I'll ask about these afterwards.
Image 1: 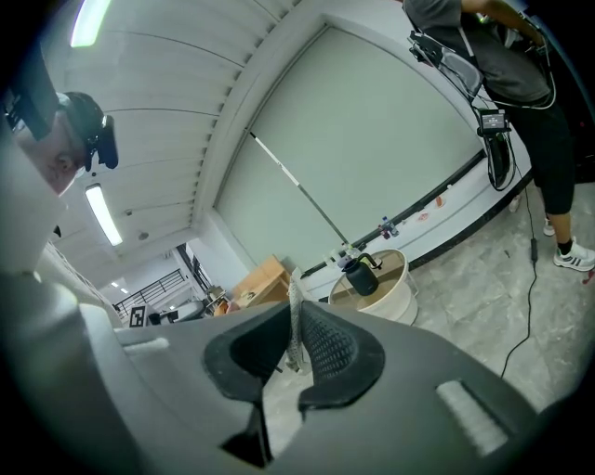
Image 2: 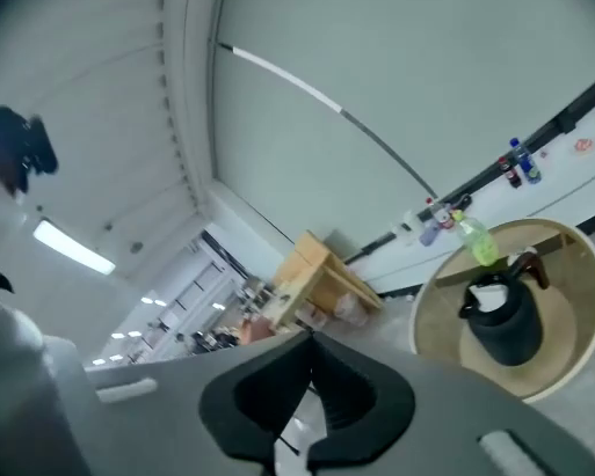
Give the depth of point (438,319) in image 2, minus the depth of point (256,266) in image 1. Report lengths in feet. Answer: -7.0 ft.
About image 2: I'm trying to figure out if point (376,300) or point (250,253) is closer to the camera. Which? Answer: Point (376,300).
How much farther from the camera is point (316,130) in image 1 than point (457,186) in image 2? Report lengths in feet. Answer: 1.9 ft.
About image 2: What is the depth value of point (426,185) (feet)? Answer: 2.8 ft.
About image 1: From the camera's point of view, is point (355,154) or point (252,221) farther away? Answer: Point (252,221).
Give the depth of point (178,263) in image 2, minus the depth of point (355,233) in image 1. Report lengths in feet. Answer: 16.5 ft.
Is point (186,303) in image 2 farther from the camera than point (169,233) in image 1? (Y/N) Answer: Y.
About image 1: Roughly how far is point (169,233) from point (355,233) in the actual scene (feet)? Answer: 12.2 ft.
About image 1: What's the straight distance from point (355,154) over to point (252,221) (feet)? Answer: 5.7 ft.
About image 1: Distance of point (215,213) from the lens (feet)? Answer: 8.8 ft.
